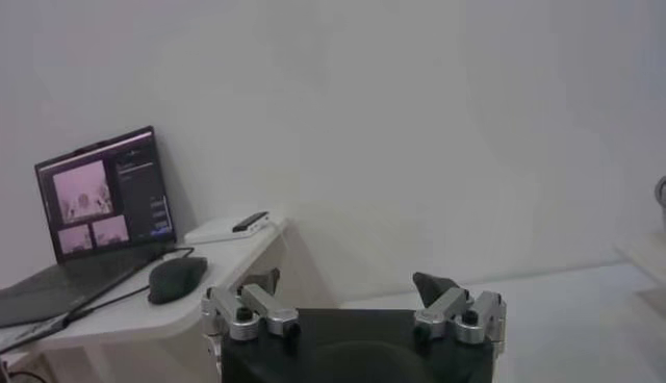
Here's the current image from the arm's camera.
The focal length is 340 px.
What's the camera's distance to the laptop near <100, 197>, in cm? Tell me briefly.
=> The depth of the laptop near <100, 197> is 75.6 cm.
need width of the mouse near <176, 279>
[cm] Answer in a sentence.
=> From the image, the width of the mouse near <176, 279> is estimated at 8.1 cm.
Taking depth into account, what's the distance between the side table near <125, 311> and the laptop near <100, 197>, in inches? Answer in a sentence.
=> A straight line from the side table near <125, 311> to the laptop near <100, 197> would be 16.7 in long.
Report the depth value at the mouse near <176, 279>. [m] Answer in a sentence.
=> In this image, the depth of the mouse near <176, 279> is roughly 0.442 m.
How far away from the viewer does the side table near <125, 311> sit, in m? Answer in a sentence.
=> The estimated depth of the side table near <125, 311> from the camera is 0.443 m.
